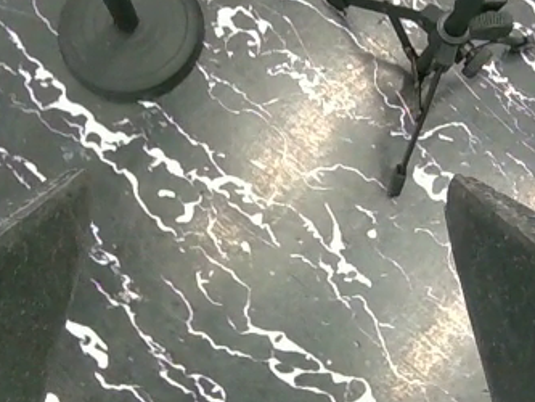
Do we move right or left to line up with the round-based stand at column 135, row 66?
left
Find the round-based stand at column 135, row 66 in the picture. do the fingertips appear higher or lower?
lower
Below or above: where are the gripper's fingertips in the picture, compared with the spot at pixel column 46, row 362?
above
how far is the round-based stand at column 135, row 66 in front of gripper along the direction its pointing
24.2 centimeters
